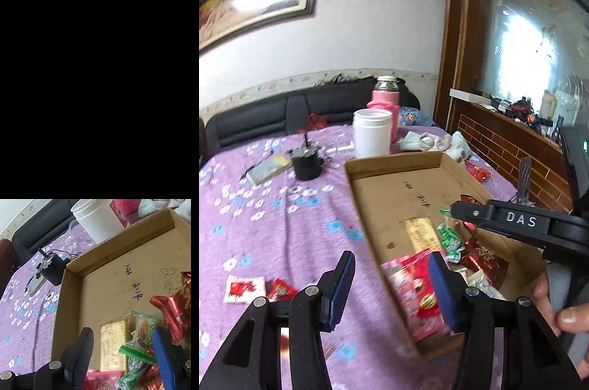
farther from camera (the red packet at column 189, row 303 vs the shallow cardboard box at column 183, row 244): shallow cardboard box
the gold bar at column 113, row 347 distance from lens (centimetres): 17.9
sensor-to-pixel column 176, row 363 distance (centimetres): 7.5
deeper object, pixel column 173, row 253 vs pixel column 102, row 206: pixel column 102, row 206
